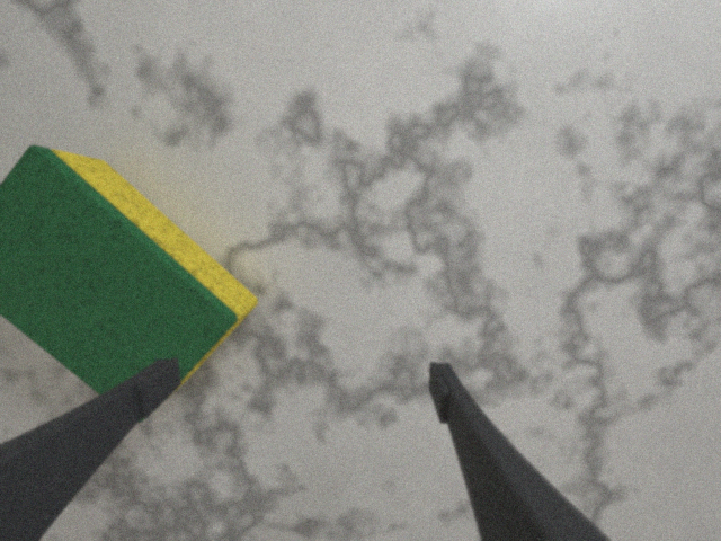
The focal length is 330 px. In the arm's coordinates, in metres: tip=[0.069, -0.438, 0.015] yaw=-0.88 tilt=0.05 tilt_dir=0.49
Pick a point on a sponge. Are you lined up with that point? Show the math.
Sponge: pixel (106, 273)
Going straight down, the gripper lands at: (321, 326)
Error right in the picture ≈ -0.072 m
Error up in the picture ≈ 0.030 m
Picture right, in the arm's axes = (cos(yaw), sin(yaw)) = (cos(-0.88), sin(-0.88)) = (0.637, -0.771)
Picture up, in the arm's axes = (-sin(yaw), cos(yaw)) = (0.771, 0.637)
Move = error right * picture right + error up * picture up = -0.072 * (0.637, -0.771) + 0.030 * (0.771, 0.637) = (-0.023, 0.075) m
New position = tip + move = (0.069, -0.438) + (-0.023, 0.075) = (0.046, -0.363) m
Length of the move = sqrt((-0.023)^2 + 0.075^2) = 0.078 m
Lined up (within 0.02 m)? 0.078 >= 0.02, so no
